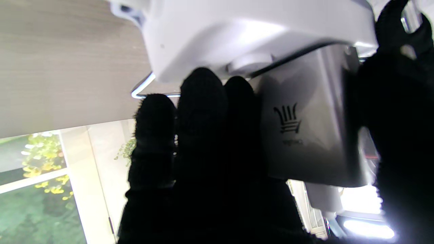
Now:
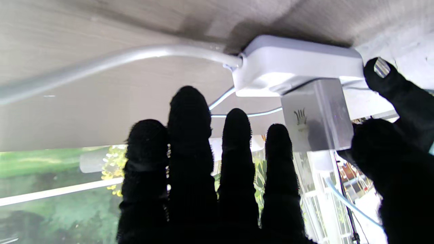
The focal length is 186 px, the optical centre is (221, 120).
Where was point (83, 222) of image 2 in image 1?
[9, 230]
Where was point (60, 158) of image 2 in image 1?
out of view
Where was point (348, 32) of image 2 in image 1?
out of view
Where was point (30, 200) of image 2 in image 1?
out of view
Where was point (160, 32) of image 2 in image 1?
out of view
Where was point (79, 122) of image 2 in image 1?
out of view
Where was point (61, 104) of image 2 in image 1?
out of view
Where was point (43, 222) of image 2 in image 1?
out of view
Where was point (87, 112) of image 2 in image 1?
out of view
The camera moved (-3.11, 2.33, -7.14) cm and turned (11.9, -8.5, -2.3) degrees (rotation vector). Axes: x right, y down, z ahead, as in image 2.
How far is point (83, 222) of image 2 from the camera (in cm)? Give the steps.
Match in image 1: (9, 230)
Lens distortion: too large to triangulate
Estimated depth ~ 37.2 cm
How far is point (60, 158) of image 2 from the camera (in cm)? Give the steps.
Match in image 1: out of view, so can't triangulate
Estimated depth ~ 37.1 cm
